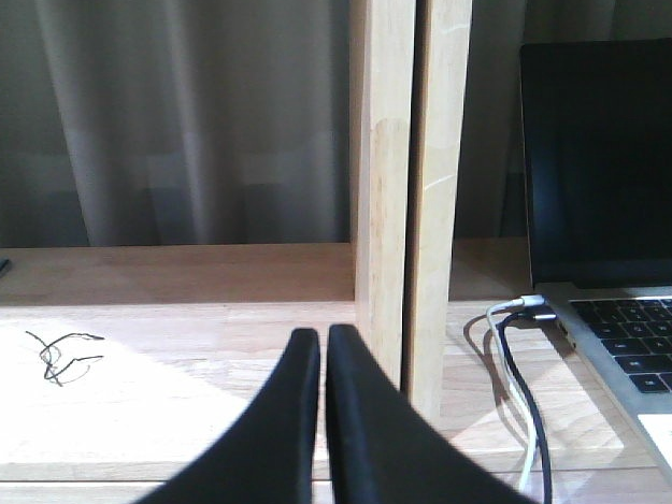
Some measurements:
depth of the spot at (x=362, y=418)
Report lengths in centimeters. 7.6 centimeters
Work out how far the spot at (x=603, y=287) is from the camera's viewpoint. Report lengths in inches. 18.4 inches
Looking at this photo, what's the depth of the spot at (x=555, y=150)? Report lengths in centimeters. 47.6 centimeters
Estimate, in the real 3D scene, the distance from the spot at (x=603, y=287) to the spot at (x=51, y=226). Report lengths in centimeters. 62.9 centimeters
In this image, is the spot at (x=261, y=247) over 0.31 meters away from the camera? Yes
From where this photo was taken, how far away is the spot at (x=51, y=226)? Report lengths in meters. 0.674 meters
